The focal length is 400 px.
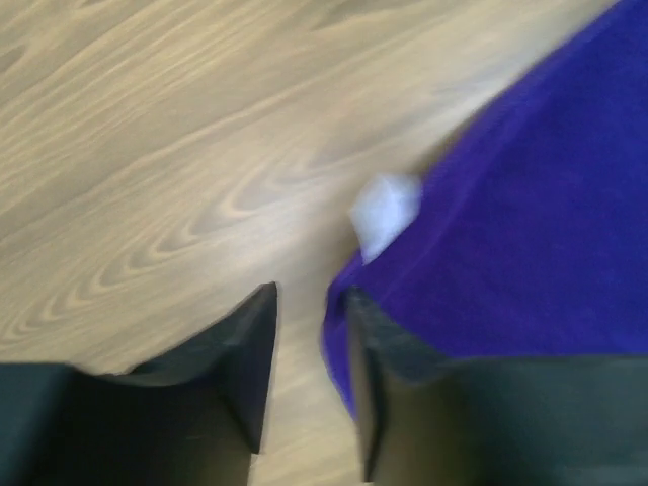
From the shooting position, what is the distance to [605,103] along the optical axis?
0.795 feet

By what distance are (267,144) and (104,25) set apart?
0.443 feet

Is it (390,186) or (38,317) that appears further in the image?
(38,317)

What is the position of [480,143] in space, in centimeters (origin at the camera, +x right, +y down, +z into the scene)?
(9.8, -6.8, 25.3)

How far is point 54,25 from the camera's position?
0.264m

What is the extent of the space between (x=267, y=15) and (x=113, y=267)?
0.201 metres

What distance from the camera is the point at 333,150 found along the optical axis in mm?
262

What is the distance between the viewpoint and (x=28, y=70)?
0.268m

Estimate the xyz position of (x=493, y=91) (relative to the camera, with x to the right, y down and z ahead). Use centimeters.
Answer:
(10.7, -10.1, 25.2)

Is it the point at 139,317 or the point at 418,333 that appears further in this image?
the point at 139,317

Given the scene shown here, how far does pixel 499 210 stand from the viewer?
0.255 meters

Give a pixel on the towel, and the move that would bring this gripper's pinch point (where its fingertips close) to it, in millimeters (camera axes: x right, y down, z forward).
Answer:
(527, 203), offset (134, -46, 104)

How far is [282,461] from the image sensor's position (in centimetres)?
28.7

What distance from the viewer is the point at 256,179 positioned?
0.267m

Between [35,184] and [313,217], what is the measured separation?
0.198 meters

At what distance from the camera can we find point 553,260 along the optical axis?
0.842 feet

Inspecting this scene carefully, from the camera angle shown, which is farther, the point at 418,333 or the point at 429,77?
the point at 429,77
